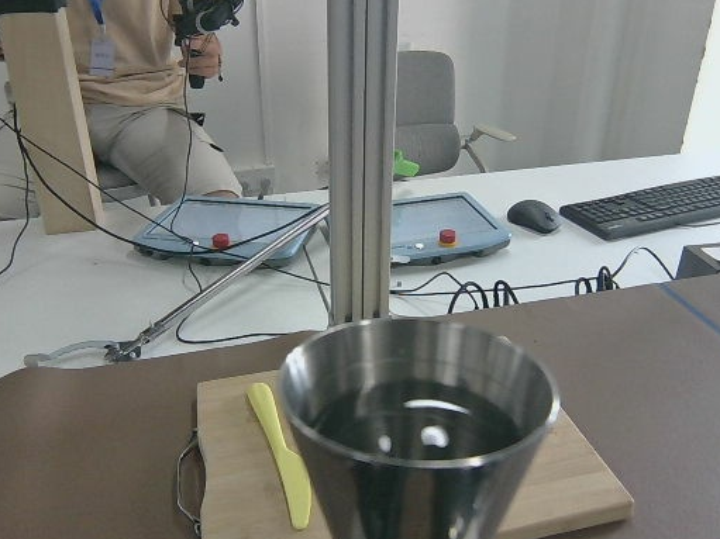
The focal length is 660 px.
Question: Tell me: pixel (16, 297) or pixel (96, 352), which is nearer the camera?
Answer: Pixel (96, 352)

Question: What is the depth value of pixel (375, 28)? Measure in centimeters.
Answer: 58.4 cm

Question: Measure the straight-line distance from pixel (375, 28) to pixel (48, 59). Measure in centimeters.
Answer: 76.2 cm

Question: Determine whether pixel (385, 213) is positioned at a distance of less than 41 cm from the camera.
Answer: Nope

